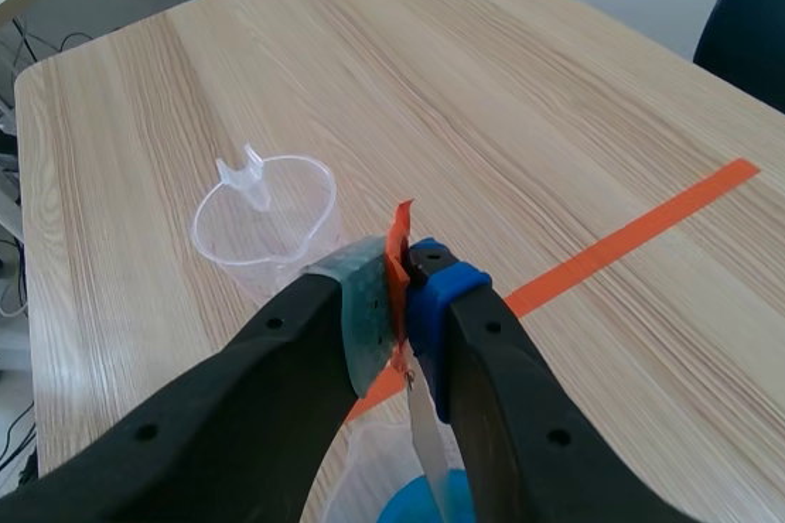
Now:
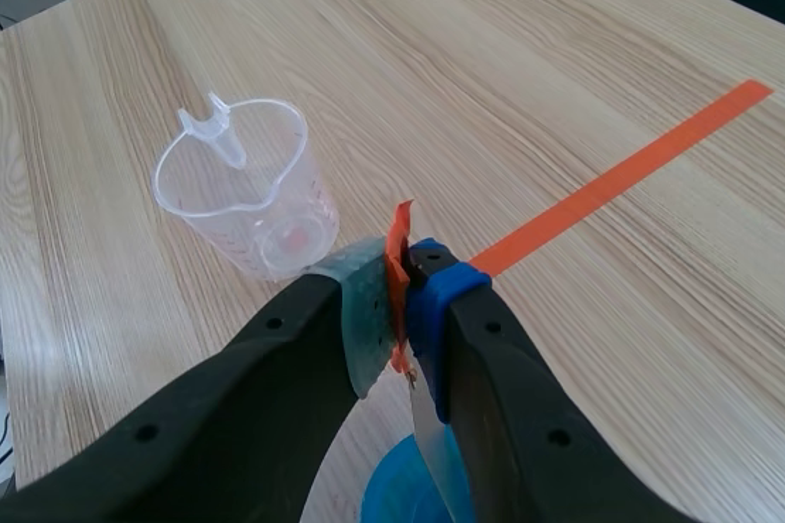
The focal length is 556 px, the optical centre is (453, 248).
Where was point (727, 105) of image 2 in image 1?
[719, 181]
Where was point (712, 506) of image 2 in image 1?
out of view
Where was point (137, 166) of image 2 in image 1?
[166, 201]
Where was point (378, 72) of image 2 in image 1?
[397, 127]
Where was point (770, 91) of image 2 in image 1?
[757, 170]
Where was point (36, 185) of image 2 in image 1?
[68, 214]
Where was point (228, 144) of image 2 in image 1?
[258, 193]
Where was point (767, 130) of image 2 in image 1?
[754, 208]
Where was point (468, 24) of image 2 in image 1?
[483, 87]
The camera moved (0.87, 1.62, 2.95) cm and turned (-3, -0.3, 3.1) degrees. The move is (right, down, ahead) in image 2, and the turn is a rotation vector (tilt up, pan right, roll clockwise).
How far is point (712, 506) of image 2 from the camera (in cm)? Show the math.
Match in image 1: out of view, so can't triangulate
Estimated depth ≈ 24.3 cm
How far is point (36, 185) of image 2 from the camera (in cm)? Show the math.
Match in image 1: (68, 214)
Lens distortion: too large to triangulate
Estimated depth ≈ 47.5 cm
